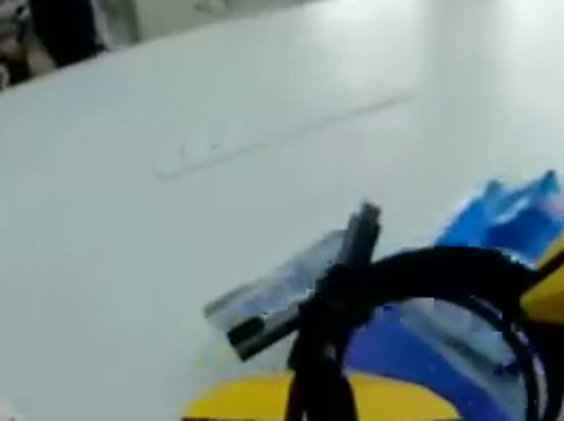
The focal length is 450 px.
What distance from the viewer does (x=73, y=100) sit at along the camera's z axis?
658mm

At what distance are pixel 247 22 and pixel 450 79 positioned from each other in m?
0.560

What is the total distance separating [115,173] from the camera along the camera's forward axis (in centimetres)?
43.8

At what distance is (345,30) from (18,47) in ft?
7.511

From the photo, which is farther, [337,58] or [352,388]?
[337,58]

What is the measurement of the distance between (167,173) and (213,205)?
82mm

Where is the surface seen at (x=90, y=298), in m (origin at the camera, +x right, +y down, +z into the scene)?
(-0.135, 0.063, 0.293)

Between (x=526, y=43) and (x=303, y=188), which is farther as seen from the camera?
(x=526, y=43)

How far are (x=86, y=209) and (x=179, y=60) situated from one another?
45.0 centimetres

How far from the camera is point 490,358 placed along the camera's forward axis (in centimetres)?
20.1

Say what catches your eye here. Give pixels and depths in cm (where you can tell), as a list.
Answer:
- coiled black cable [511,345]
- white table [150,196]: 39.2 cm

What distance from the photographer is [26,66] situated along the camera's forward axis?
202.8 cm

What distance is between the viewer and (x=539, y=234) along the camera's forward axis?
0.816 ft

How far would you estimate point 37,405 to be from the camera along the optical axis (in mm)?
223

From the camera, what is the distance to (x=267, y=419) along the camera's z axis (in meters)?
0.084

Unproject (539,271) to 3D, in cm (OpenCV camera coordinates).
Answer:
(8.9, 2.2, 13.8)

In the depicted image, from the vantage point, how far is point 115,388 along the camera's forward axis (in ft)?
0.761

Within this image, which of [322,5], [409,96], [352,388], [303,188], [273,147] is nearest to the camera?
[352,388]
